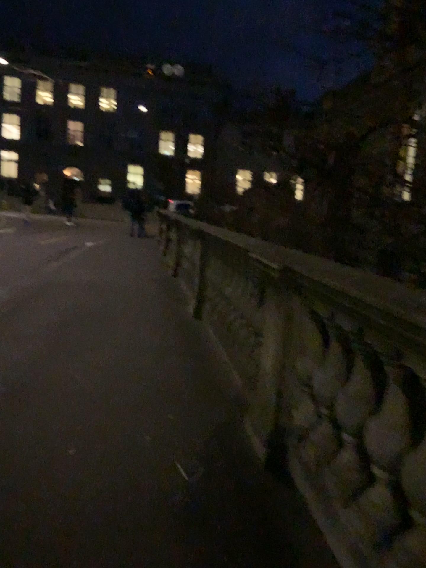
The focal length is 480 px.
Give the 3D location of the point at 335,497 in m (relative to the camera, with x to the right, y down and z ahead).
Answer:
(0.51, 0.90, 1.96)

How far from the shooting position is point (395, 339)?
5.20 ft

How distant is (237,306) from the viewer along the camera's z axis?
4.29m

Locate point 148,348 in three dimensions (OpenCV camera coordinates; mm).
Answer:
(-581, 646, 4355)

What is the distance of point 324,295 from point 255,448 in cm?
102

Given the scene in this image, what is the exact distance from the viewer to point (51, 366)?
378 cm

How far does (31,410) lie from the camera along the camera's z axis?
9.75 feet

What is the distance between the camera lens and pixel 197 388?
3.47 m

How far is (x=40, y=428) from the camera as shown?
275 cm

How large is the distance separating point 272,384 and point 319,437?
0.78 metres

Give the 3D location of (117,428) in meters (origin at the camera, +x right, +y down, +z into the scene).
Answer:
(-0.56, 0.88, 2.80)

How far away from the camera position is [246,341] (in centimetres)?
384

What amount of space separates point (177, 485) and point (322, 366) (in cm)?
90

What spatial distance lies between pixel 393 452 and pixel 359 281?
2.13 feet

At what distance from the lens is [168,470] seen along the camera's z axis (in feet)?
7.81

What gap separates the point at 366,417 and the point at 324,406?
1.33 ft

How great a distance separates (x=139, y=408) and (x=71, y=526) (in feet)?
3.81

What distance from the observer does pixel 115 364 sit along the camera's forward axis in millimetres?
3885
